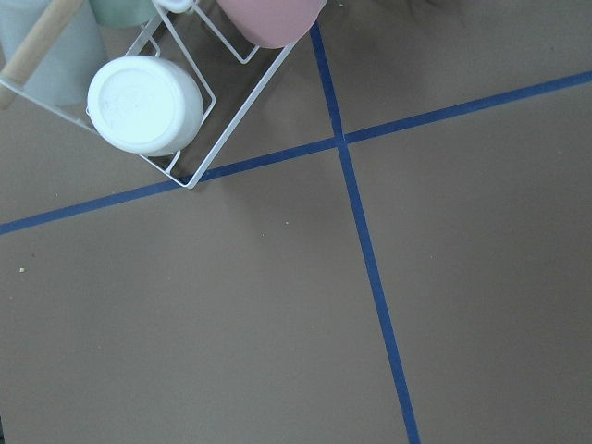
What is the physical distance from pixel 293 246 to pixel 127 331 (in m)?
0.189

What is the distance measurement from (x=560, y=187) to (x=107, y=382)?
1.550 feet

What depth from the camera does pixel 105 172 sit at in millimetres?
448

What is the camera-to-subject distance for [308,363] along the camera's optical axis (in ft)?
1.338

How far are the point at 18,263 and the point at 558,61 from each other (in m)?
0.575

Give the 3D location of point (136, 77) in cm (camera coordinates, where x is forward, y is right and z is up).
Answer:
(27.1, -10.1, 9.3)

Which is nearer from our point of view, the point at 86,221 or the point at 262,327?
the point at 262,327

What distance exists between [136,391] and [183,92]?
1.002 ft

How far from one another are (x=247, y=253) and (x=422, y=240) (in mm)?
168

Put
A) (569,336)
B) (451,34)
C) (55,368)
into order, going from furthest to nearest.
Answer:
(55,368)
(451,34)
(569,336)

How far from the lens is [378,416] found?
0.396 meters

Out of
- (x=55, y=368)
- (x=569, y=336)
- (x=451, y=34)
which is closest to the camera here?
(x=569, y=336)

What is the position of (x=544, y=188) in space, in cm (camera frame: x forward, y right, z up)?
(39.3, 22.6, 3.3)

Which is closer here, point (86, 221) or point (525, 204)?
point (525, 204)

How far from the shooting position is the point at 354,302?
1.334ft

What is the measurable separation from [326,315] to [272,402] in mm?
97

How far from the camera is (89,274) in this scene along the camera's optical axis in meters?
0.443

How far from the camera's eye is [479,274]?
394 millimetres

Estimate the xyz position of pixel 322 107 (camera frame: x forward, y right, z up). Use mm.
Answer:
(424, 25, 115)

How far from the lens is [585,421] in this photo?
0.374m

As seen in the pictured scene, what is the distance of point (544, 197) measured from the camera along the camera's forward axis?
39.2 cm

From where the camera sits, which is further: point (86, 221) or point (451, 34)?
point (86, 221)

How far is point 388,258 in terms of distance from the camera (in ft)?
1.331
